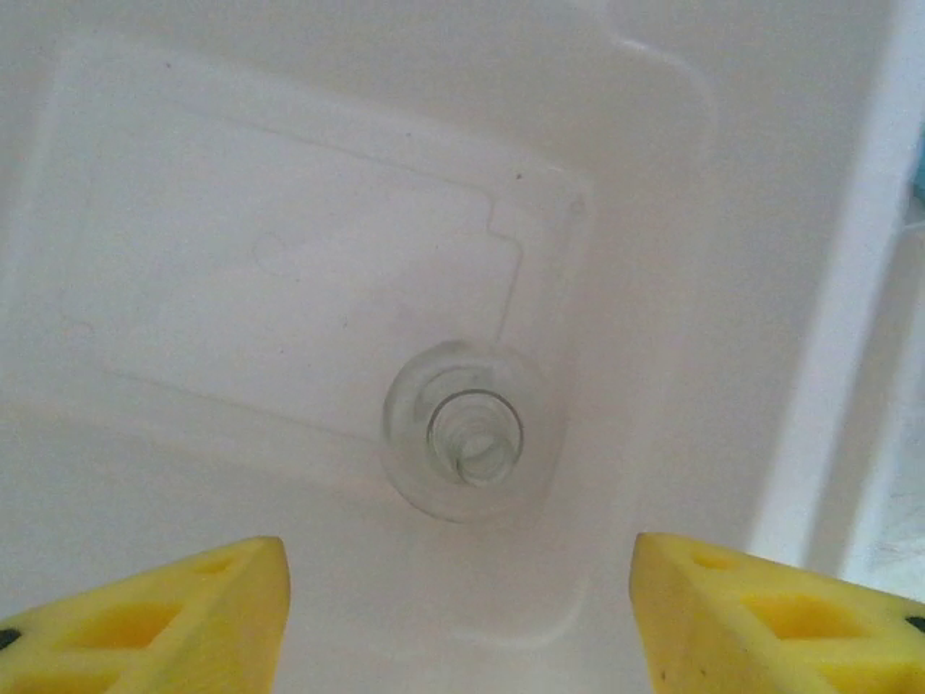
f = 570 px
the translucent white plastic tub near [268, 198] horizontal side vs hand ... left
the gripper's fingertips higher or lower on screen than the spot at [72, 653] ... higher
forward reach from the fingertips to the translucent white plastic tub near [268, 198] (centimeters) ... 21.7
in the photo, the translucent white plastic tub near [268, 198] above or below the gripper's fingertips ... above
